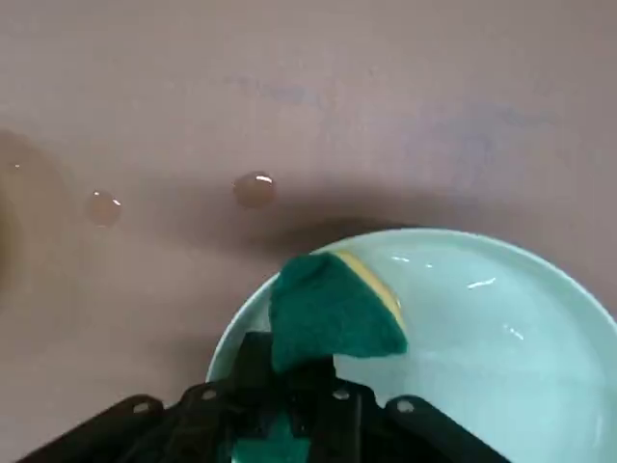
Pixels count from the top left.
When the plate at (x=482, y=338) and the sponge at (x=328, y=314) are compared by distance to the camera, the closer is the sponge.
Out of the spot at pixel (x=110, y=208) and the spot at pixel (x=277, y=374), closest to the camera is the spot at pixel (x=277, y=374).
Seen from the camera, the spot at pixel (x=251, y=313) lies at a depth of 158 mm.
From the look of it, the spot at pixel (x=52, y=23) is 161 mm from the camera.
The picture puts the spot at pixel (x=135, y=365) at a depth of 185 mm.
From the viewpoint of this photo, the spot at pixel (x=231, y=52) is 155 mm away.
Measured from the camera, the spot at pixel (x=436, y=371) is 169 mm away.
